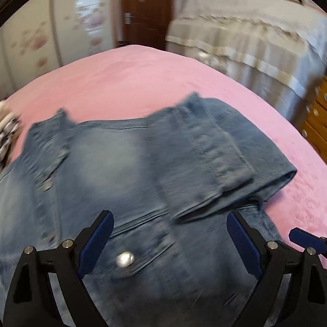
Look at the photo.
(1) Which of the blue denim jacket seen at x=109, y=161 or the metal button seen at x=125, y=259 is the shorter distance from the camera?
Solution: metal button
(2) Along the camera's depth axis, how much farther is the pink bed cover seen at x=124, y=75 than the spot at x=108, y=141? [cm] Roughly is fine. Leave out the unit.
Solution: 21
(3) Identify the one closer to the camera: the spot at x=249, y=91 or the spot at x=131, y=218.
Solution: spot at x=131, y=218
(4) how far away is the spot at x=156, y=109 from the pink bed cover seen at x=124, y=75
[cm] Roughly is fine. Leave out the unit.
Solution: 28
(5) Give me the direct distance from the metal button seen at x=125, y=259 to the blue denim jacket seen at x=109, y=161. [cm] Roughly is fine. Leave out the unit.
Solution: 14
